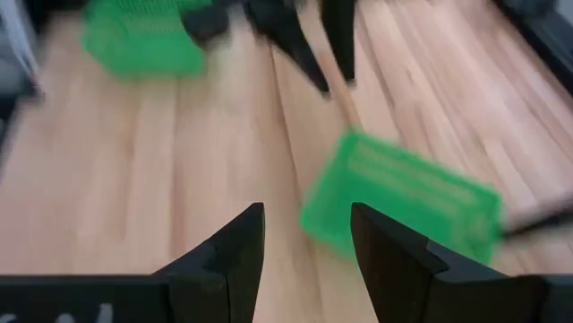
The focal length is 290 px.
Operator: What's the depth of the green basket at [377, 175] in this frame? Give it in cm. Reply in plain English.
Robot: About 32.4 cm from the camera.
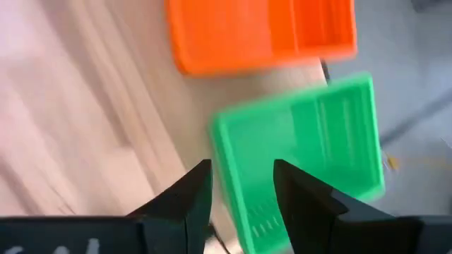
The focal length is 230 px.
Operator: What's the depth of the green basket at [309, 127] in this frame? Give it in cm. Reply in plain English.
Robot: About 43.1 cm from the camera.
